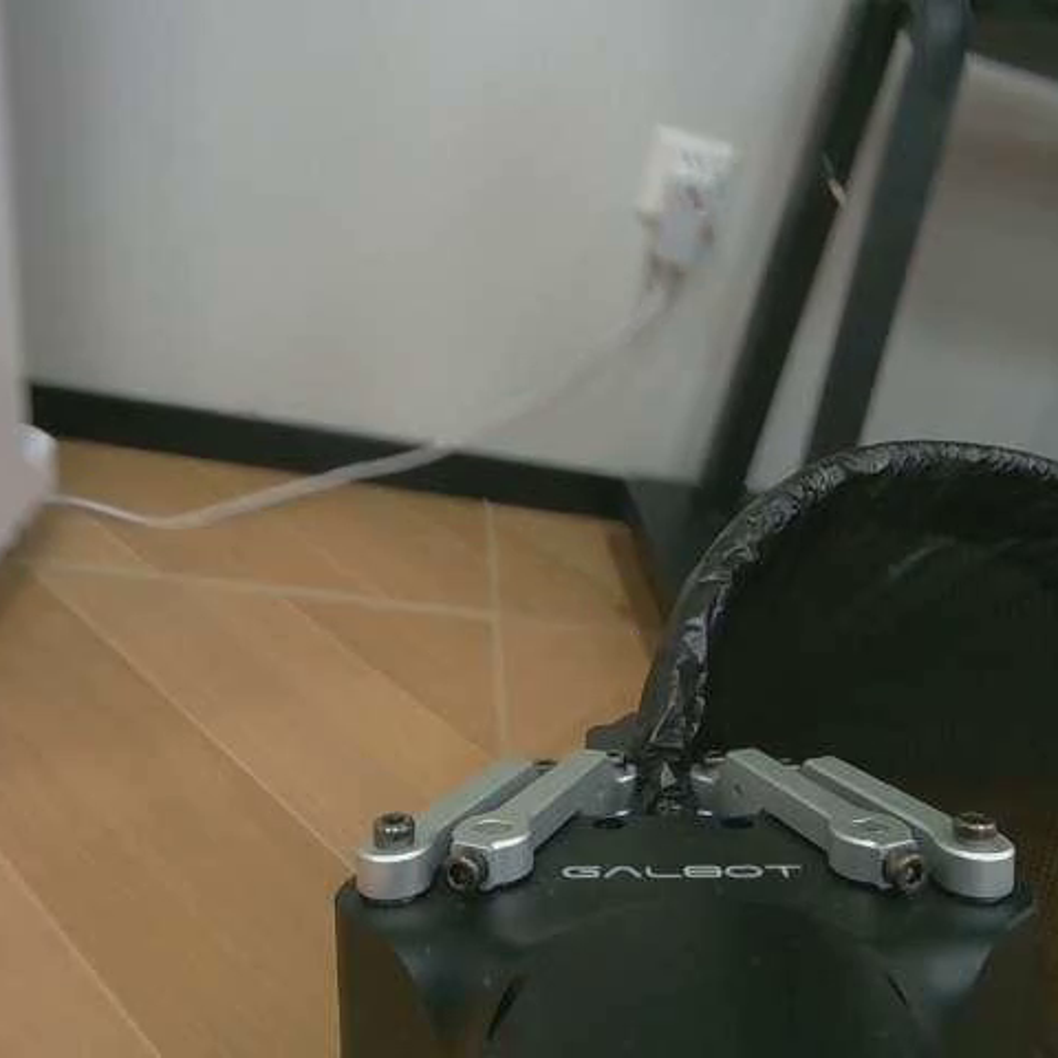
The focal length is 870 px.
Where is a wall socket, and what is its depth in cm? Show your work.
Pixel: (686, 159)
Edge pixels: (646, 169), (722, 193)
Size in the image = sqrt((722 - 646)**2 + (193 - 169)**2) = 80 px
Physical size ~ 8.0 cm
Distance = focal length * physical size / size in the image = 870 * 8.0 / 80 = 87.0 cm
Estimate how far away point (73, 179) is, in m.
0.80
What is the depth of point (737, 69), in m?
0.84
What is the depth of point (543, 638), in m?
0.82
